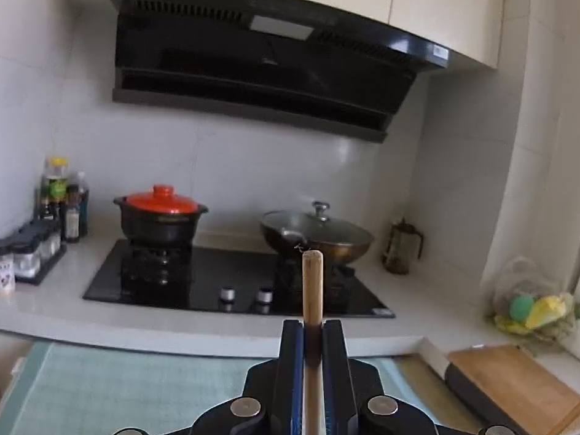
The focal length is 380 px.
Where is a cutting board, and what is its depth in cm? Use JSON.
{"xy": [534, 400], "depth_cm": 58.8}
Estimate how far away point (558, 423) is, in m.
0.51
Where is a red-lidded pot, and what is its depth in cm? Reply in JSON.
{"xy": [159, 217], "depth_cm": 85.0}
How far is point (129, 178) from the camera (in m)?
1.11
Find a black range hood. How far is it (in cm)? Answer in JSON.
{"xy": [196, 45], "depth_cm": 90.2}
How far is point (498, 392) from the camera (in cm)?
61.2
